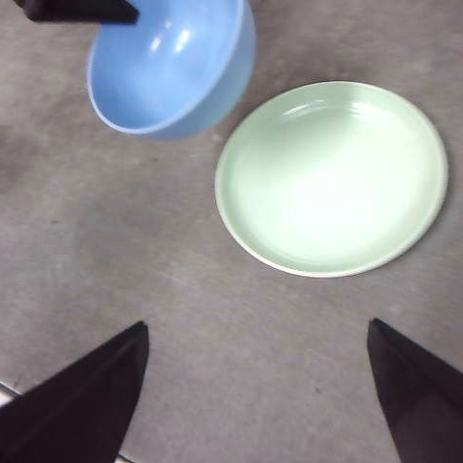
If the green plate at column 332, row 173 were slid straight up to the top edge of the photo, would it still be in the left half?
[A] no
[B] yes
[A] no
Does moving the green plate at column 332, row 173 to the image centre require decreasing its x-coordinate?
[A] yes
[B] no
[A] yes
